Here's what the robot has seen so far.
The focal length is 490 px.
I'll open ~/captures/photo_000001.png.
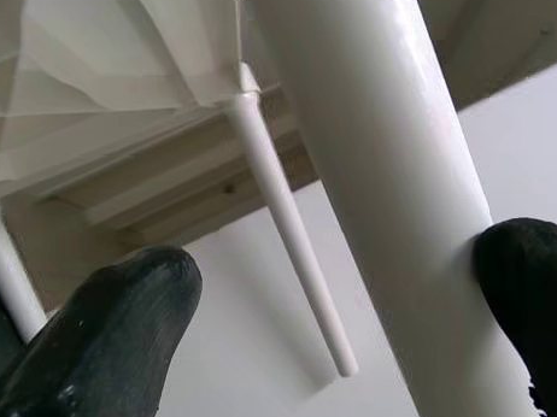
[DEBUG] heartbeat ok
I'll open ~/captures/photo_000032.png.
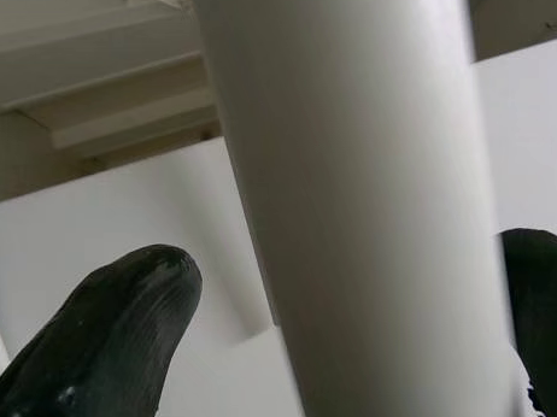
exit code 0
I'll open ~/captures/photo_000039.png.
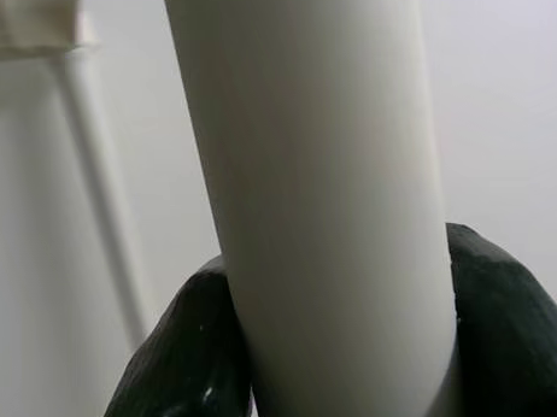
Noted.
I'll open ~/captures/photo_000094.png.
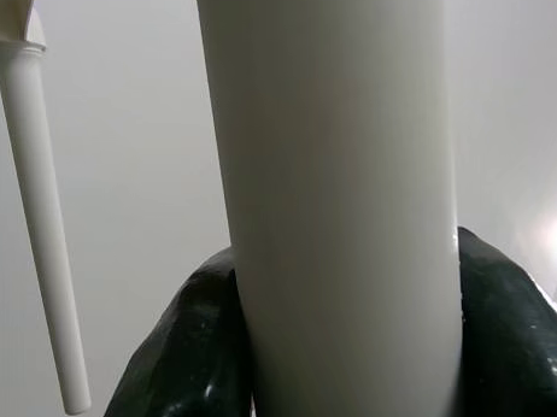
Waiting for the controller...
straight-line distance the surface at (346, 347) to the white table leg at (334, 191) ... 0.02 meters
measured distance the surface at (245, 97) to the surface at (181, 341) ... 0.03 meters
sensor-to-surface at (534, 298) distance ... 0.06 meters
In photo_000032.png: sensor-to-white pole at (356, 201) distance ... 0.06 meters
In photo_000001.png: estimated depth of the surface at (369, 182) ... 0.09 meters
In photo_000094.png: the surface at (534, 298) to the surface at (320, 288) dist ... 0.03 meters
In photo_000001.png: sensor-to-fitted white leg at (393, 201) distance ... 0.09 meters
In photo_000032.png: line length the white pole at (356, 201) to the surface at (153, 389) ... 0.05 meters
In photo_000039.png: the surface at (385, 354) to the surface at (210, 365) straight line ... 0.02 meters
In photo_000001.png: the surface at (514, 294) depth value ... 0.08 meters
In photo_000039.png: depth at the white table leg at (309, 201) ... 0.06 meters
